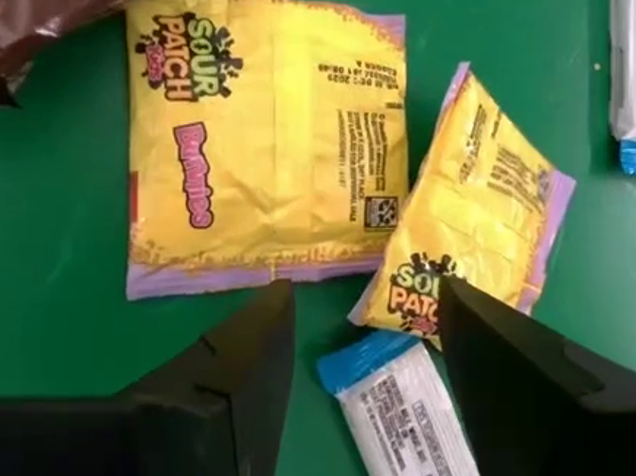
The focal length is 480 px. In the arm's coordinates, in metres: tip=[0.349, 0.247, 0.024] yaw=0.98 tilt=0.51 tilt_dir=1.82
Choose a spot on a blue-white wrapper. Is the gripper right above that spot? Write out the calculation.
Blue-white wrapper: at (399, 413)
Spot straight below the gripper: (328, 288)
Error right in the image ≈ 0.020 m
Error up in the image ≈ -0.035 m
Image right, in the arm's axes = (cos(yaw), sin(yaw)) = (cos(0.98), sin(0.98)) = (0.557, 0.830)
Image up, in the arm's axes = (-sin(yaw), cos(yaw)) = (-0.830, 0.557)
Move = error right · image right + error up · image up = 0.020 · (0.557, 0.830) + (-0.035) · (-0.830, 0.557) = (0.040, -0.003) m
New position = tip + move = (0.349, 0.247) + (0.040, -0.003) = (0.389, 0.244) m
Length of the move = √(0.040² + (-0.003)²) = 0.040 m
Lined up (within 0.02 m)? 0.040 ≥ 0.02, so no
